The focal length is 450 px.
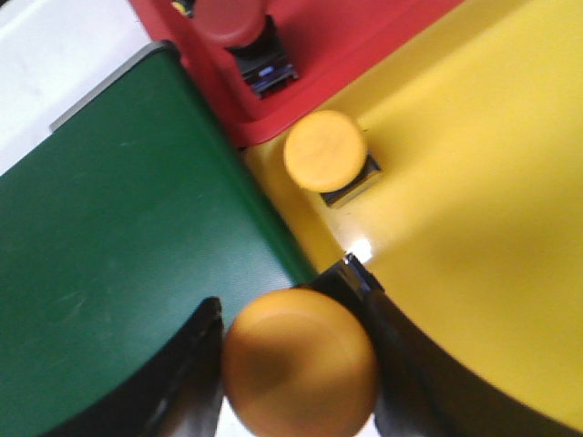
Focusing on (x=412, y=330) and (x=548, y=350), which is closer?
(x=412, y=330)

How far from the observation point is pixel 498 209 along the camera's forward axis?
0.256 m

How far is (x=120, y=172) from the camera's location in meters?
0.236

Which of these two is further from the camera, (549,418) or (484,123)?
(484,123)

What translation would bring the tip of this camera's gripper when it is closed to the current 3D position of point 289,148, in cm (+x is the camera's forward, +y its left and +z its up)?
(9.4, 0.3, 6.0)

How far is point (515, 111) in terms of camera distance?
0.853 feet

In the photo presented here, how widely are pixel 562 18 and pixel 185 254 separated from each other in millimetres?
249

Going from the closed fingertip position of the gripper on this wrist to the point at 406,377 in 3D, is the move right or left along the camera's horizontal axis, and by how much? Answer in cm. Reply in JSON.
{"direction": "right", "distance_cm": 1.7}

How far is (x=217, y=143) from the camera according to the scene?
0.230 meters

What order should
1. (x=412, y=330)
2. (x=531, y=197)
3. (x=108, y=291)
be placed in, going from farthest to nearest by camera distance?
(x=531, y=197) → (x=108, y=291) → (x=412, y=330)

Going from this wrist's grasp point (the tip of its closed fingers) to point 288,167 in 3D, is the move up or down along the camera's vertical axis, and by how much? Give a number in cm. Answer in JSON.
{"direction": "up", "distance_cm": 5.1}

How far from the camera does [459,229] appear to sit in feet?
0.853

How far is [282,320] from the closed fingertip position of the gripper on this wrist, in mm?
22

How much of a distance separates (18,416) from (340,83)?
0.247 meters

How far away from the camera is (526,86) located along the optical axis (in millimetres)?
260

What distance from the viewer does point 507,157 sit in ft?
0.847

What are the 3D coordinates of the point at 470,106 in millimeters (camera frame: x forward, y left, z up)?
(266, -107, 59)

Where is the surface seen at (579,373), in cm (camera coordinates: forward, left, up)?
(23.7, -15.3, -8.7)

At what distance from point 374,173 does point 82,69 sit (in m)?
0.233

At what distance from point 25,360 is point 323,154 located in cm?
18.8

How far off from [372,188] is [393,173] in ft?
0.051

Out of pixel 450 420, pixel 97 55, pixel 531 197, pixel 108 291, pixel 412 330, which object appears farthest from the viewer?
pixel 97 55

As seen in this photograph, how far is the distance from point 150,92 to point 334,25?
0.417ft

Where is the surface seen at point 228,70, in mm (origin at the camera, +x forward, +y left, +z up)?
(299, 40, 91)

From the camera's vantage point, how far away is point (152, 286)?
0.740 feet

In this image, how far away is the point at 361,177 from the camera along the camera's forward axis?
0.801 feet

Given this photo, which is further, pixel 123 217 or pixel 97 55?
pixel 97 55
